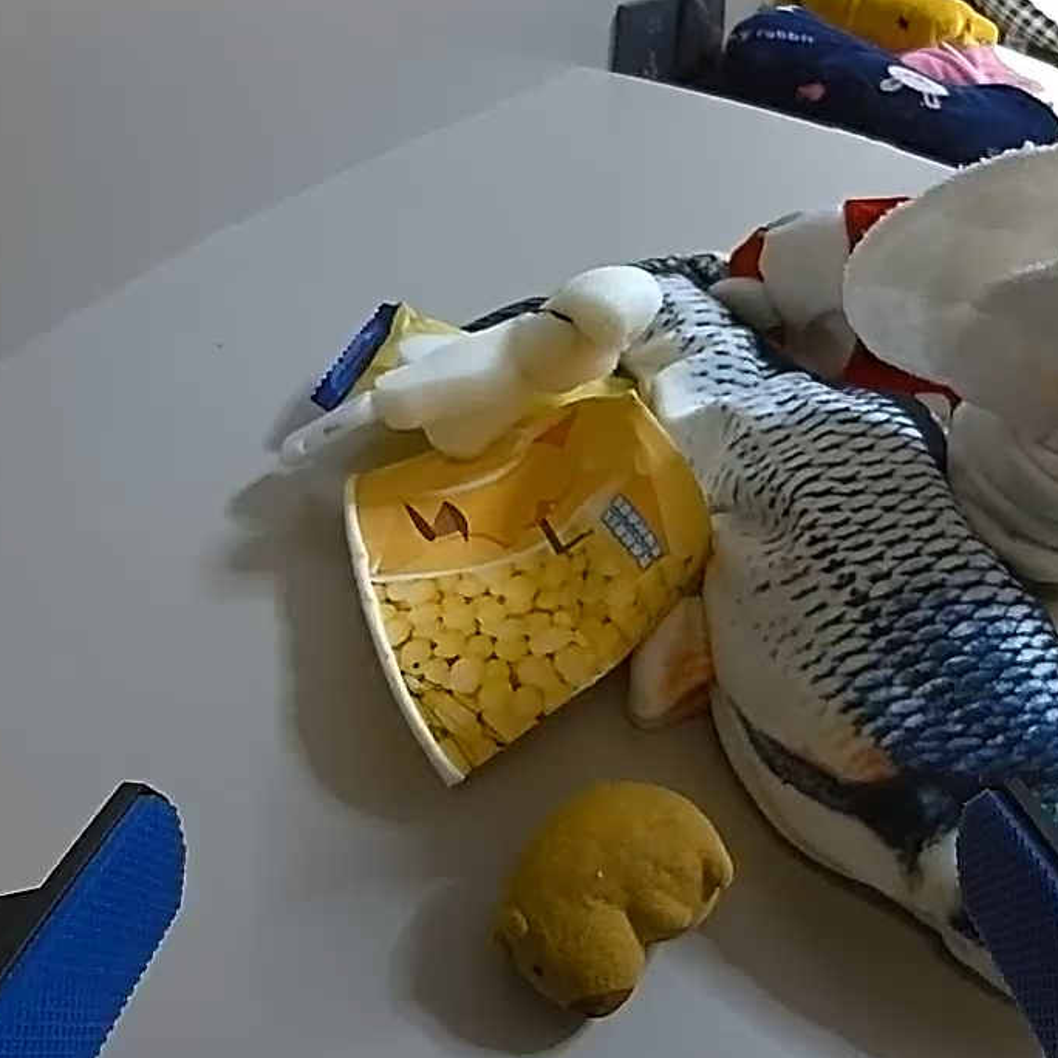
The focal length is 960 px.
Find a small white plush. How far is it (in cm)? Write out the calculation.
Location: (511, 356)
Edges: (455, 334), (496, 441)
Size in pixels = √((496 − 455)² + (441 − 334)²) = 115 px
Actual size ≈ 3.0 cm
Depth = focal length × actual size / size in pixels = 960 × 3.0 / 115 = 25.0 cm
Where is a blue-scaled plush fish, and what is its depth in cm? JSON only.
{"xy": [859, 588], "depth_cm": 18.7}
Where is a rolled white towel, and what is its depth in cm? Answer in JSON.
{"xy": [1052, 372], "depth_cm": 16.9}
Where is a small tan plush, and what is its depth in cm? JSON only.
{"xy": [611, 897], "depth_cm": 16.4}
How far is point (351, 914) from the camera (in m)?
0.180
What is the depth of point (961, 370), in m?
0.185
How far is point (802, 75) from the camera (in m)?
0.622
